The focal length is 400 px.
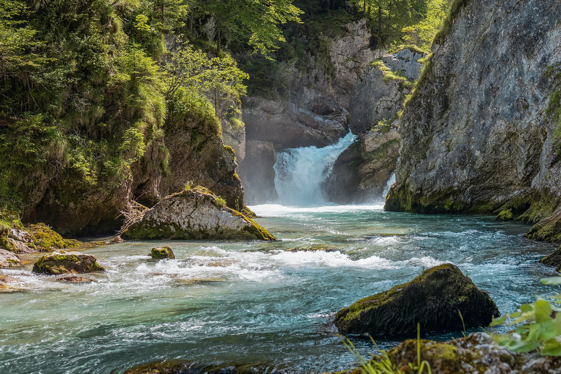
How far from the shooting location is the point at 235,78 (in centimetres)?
2491

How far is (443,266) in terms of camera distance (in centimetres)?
506

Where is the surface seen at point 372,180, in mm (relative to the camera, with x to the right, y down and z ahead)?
(7523, -519, 32447)

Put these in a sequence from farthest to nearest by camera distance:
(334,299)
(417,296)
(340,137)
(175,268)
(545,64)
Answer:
(340,137), (545,64), (175,268), (334,299), (417,296)

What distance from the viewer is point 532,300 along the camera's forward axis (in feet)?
17.9

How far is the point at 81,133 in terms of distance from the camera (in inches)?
488

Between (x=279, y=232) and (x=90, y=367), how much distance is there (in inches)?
439

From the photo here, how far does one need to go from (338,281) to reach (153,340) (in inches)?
142

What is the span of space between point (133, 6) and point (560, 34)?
54.7 ft

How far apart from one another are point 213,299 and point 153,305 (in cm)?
84

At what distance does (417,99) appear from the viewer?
2345cm

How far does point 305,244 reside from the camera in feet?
36.5

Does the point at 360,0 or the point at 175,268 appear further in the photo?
the point at 360,0

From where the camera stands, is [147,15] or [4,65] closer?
[4,65]

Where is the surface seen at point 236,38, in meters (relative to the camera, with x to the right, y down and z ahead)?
(-3.25, -10.92, 28.81)

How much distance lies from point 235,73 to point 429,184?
486 inches

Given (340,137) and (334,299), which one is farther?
(340,137)

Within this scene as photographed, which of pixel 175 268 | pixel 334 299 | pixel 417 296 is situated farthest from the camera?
pixel 175 268

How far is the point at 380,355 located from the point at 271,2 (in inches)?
1151

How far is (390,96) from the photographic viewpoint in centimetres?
3329

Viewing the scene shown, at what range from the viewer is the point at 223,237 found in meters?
12.4

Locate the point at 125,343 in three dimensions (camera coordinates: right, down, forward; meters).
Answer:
(-1.62, 1.63, 4.17)

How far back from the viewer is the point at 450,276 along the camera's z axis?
488 centimetres
